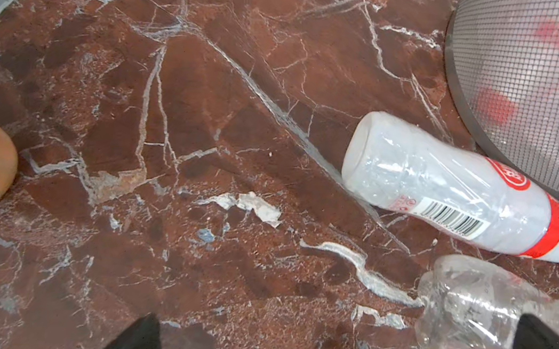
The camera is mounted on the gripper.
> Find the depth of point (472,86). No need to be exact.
0.25 metres.
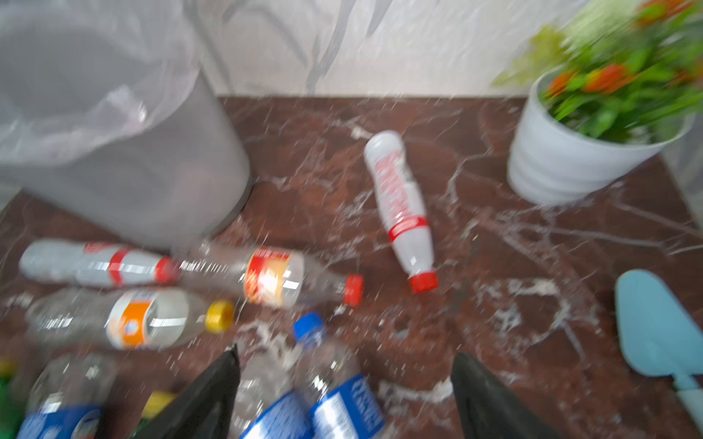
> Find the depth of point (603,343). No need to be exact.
0.25 metres.
